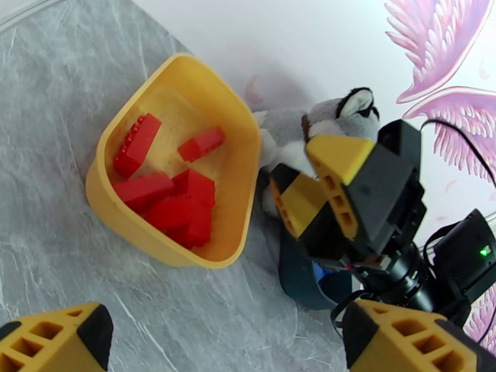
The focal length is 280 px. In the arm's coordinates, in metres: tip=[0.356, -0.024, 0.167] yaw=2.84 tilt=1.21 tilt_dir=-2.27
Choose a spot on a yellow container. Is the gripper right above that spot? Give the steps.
Yellow container: at (191, 101)
Where the gripper would land: (90, 316)
Error right in the picture: about 0.073 m
Error up in the picture: about 0.292 m
Picture right, in the arm's axes = (cos(yaw), sin(yaw)) = (cos(2.84), sin(2.84)) = (-0.955, 0.297)
Picture up, in the arm's axes = (-sin(yaw), cos(yaw)) = (-0.297, -0.955)
Move = error right * picture right + error up * picture up = 0.073 * (-0.955, 0.297) + 0.292 * (-0.297, -0.955) = (-0.156, -0.257) m
Target = tip + move = (0.356, -0.024) + (-0.156, -0.257) = (0.200, -0.281) m
Length of the move = sqrt((-0.156)^2 + (-0.257)^2) = 0.301 m
Lined up (within 0.02 m)? 0.301 >= 0.02, so no
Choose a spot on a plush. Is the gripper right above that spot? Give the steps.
Plush: at (349, 116)
Where the gripper would land: (90, 316)
Error right in the picture: about 0.182 m
Error up in the picture: about 0.226 m
Picture right, in the arm's axes = (cos(yaw), sin(yaw)) = (cos(2.84), sin(2.84)) = (-0.955, 0.297)
Picture up, in the arm's axes = (-sin(yaw), cos(yaw)) = (-0.297, -0.955)
Move = error right * picture right + error up * picture up = 0.182 * (-0.955, 0.297) + 0.226 * (-0.297, -0.955) = (-0.241, -0.162) m
Target = tip + move = (0.356, -0.024) + (-0.241, -0.162) = (0.115, -0.186) m
Length of the move = sqrt((-0.241)^2 + (-0.162)^2) = 0.290 m
Lined up (within 0.02 m)? 0.290 >= 0.02, so no
